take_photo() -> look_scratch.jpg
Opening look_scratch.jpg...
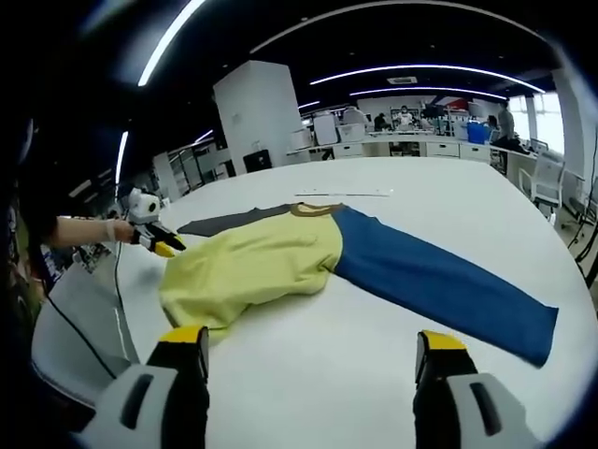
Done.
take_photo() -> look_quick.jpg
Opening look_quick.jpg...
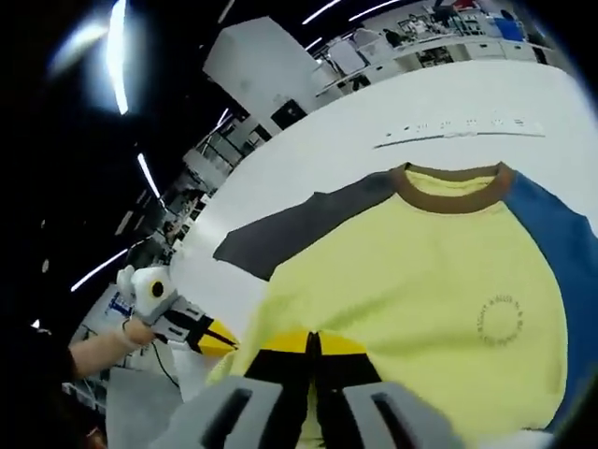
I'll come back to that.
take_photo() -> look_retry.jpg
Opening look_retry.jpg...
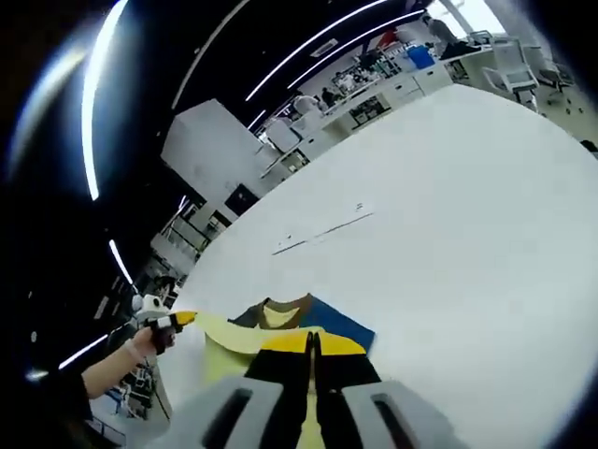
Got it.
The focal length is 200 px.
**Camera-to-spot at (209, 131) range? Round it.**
243 centimeters.

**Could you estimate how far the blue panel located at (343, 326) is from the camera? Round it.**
21 centimeters.

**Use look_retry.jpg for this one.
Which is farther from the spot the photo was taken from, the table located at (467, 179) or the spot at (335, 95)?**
The spot at (335, 95).

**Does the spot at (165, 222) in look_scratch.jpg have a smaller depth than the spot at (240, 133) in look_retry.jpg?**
Yes.

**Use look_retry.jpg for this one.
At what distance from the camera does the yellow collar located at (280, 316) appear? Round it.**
30 centimeters.

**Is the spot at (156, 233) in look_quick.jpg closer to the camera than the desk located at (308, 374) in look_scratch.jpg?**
No.

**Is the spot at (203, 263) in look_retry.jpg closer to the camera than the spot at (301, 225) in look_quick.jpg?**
No.

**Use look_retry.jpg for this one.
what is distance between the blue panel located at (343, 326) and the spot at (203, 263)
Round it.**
142 centimeters.

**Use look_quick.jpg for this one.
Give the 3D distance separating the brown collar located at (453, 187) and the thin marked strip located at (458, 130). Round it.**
13 centimeters.

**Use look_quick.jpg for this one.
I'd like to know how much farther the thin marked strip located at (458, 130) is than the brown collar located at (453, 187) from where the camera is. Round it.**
4 centimeters.

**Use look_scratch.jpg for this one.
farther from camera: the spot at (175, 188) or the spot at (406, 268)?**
The spot at (175, 188).

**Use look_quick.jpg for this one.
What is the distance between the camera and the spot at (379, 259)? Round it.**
16 centimeters.

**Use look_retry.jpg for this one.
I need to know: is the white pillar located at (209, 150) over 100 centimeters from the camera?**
Yes.

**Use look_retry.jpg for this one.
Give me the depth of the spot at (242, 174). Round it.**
271 centimeters.

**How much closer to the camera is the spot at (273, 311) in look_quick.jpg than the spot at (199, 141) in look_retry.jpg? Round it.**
213 centimeters.

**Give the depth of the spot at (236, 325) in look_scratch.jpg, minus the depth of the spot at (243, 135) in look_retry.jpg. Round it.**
-270 centimeters.

